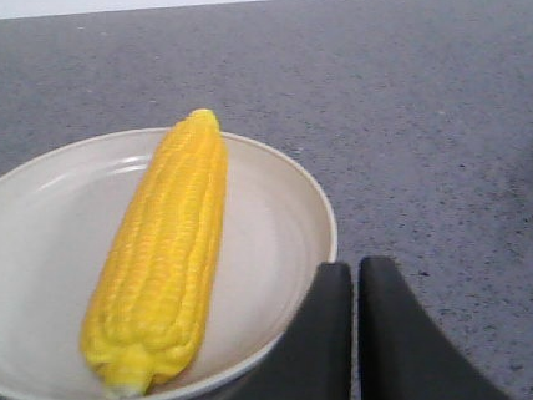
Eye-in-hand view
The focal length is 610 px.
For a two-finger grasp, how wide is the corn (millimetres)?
Around 49 millimetres, I'd say.
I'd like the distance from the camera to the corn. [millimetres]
Maybe 280 millimetres.
